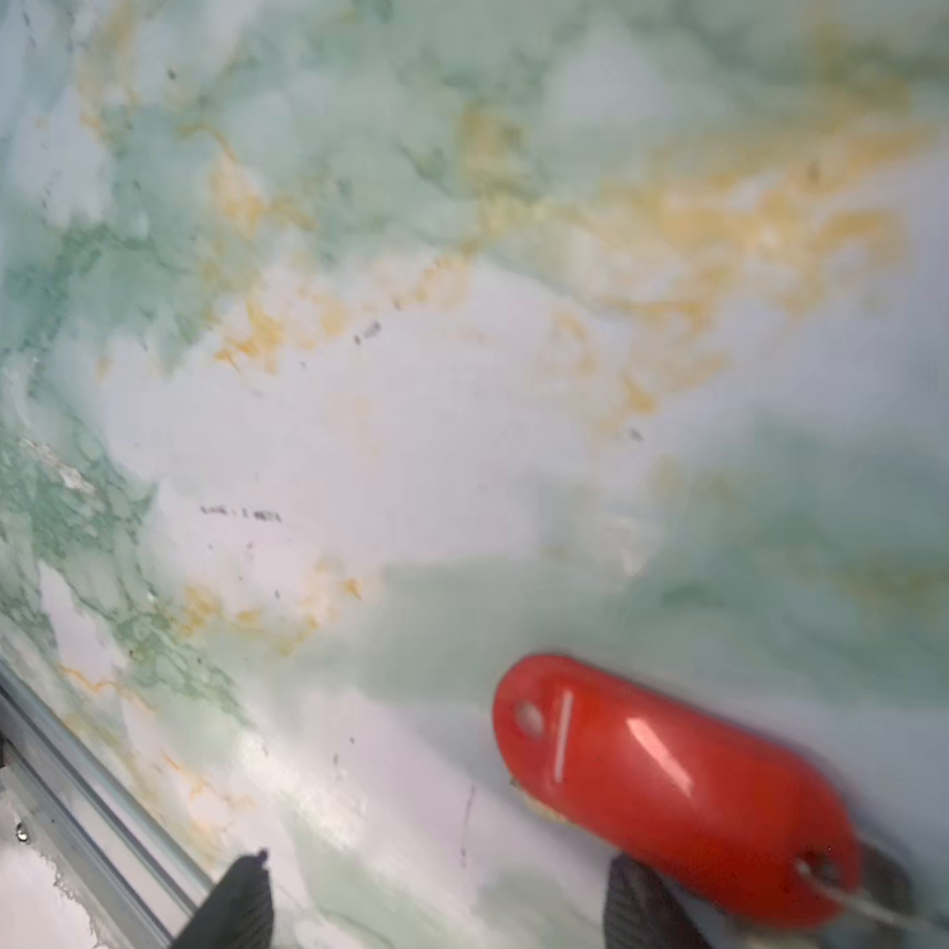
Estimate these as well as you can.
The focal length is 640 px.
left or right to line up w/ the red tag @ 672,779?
Confirmed: right.

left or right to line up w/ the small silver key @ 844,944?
Confirmed: right.

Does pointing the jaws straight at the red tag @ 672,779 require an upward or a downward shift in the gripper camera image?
Go up to aim at the red tag @ 672,779.

